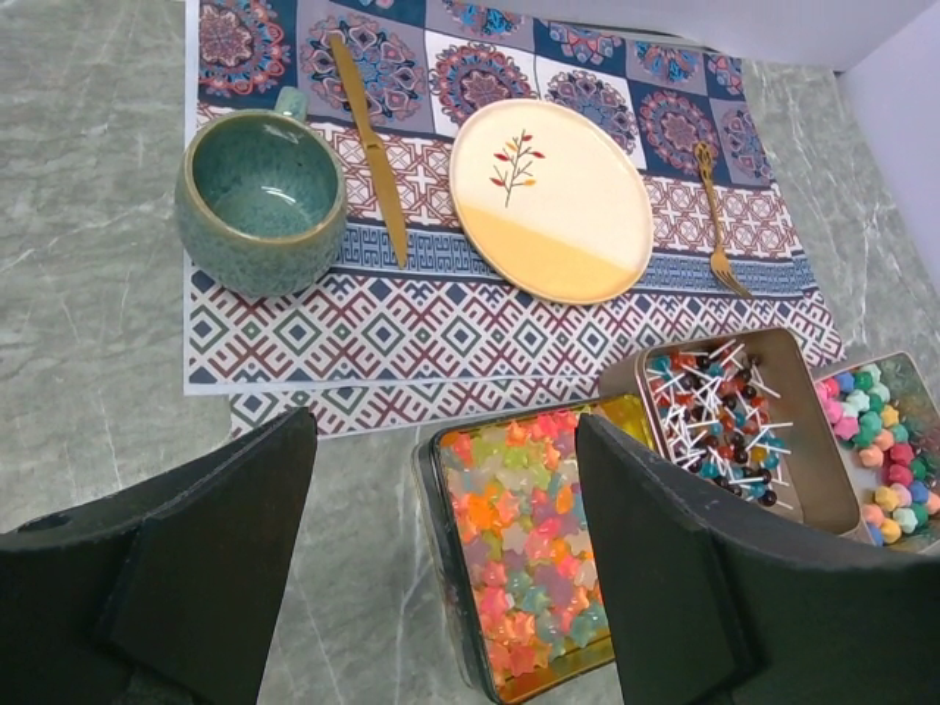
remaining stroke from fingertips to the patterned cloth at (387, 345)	19.5 centimetres
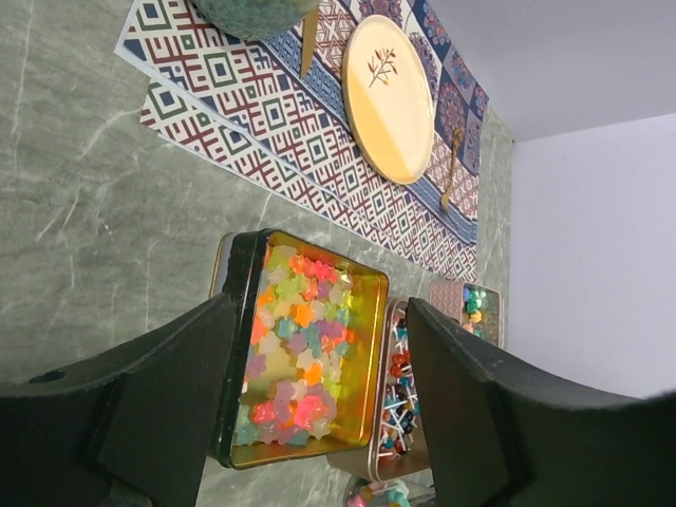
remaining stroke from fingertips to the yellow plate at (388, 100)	40.3 centimetres
